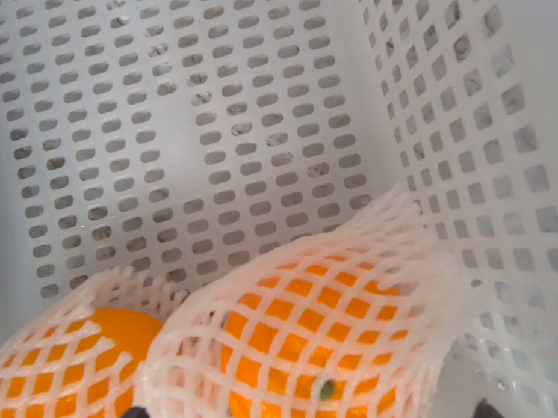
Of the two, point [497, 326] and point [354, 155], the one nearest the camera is point [497, 326].
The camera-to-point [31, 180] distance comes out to 21.4 cm.
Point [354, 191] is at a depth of 19.3 cm.
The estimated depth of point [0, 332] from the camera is 20.3 cm.
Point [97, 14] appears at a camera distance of 21.3 cm.
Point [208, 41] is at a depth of 20.4 cm.
